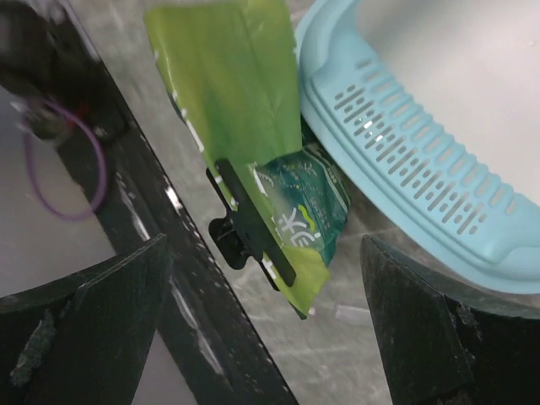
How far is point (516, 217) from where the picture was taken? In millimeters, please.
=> 260
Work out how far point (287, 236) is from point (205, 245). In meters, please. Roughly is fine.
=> 0.20
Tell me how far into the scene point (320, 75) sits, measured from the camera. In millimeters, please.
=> 287
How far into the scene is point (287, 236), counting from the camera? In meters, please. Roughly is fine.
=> 0.25
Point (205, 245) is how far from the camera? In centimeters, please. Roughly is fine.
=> 43
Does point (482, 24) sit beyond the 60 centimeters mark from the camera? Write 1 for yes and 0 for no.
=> 0
